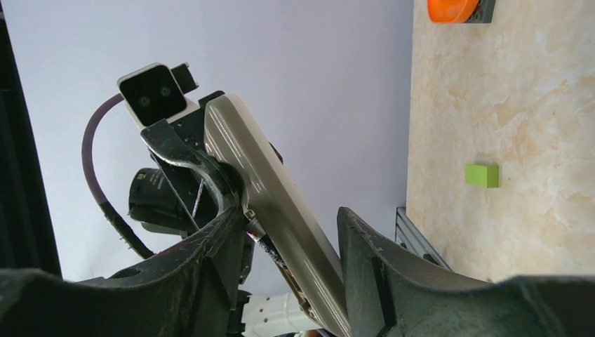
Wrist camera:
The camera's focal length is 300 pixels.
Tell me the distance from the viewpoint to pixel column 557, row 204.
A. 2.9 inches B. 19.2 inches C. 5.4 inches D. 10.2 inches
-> D. 10.2 inches
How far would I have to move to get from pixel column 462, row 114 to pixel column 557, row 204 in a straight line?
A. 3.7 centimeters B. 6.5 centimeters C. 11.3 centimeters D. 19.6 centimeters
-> D. 19.6 centimeters
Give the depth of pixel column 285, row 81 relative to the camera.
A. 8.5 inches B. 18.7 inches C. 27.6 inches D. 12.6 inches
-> C. 27.6 inches
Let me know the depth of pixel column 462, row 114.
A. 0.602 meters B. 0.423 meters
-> B. 0.423 meters
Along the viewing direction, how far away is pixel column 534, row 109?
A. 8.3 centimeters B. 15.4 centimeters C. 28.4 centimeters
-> C. 28.4 centimeters
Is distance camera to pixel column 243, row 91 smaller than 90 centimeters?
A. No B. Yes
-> B. Yes
